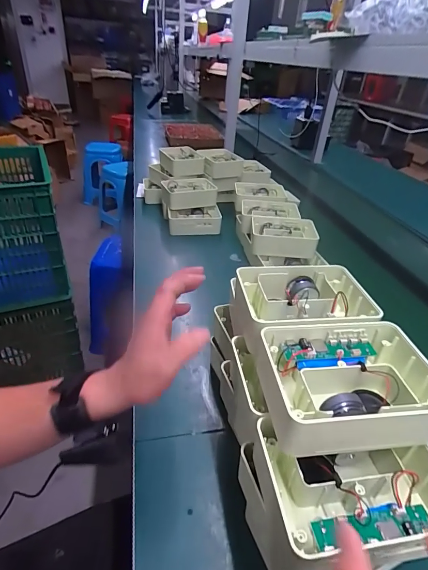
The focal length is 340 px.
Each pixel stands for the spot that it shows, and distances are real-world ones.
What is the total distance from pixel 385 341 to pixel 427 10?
68.8 cm

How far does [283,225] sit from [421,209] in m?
1.12

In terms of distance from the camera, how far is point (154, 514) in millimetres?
359

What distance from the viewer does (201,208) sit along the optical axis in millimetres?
940

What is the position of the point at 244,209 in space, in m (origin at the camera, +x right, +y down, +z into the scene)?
(0.080, -0.196, 0.878)

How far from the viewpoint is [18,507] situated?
541 millimetres

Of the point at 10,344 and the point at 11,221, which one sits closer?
the point at 11,221

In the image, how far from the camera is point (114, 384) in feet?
1.06

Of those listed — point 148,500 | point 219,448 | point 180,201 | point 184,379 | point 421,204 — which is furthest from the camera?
point 421,204

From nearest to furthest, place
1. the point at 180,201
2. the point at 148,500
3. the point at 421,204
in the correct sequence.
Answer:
the point at 148,500 → the point at 180,201 → the point at 421,204

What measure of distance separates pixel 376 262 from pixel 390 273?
0.06 m

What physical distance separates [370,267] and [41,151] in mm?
1230

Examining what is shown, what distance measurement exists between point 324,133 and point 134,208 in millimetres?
977

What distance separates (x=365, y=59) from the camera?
0.62 metres

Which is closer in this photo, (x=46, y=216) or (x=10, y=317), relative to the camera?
(x=46, y=216)

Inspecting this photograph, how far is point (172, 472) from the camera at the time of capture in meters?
0.40

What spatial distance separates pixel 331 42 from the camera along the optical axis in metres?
0.70

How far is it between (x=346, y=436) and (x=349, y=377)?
67 millimetres

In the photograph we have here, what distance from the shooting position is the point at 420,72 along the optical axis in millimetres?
503

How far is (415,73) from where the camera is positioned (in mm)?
511

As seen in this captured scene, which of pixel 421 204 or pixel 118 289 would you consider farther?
pixel 421 204

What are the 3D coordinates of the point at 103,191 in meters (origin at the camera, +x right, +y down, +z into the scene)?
(-0.885, -0.752, 2.701)

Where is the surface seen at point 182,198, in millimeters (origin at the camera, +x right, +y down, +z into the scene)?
(-87, -237, 917)
